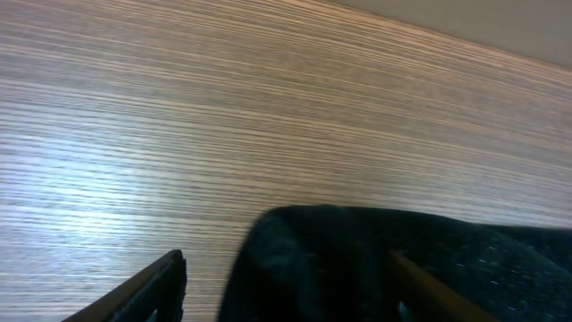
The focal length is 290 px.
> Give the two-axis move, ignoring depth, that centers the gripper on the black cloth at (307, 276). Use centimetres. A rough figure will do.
1cm to the right / 7cm down
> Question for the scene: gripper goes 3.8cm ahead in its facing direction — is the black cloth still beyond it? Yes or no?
yes
